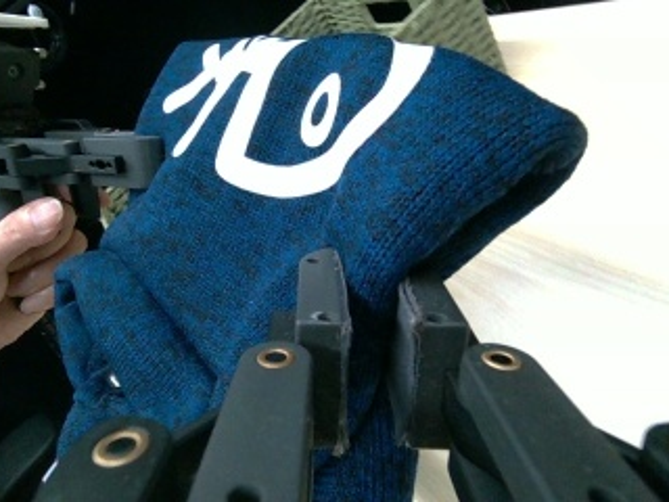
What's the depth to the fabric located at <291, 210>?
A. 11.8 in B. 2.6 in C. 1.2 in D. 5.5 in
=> D
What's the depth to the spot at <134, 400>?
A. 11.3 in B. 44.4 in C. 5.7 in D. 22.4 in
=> C
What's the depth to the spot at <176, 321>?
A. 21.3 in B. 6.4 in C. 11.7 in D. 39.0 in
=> B
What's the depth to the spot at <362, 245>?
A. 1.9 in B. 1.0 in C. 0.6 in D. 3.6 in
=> D
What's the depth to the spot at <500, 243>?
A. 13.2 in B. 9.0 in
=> A
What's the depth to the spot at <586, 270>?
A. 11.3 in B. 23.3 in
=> A
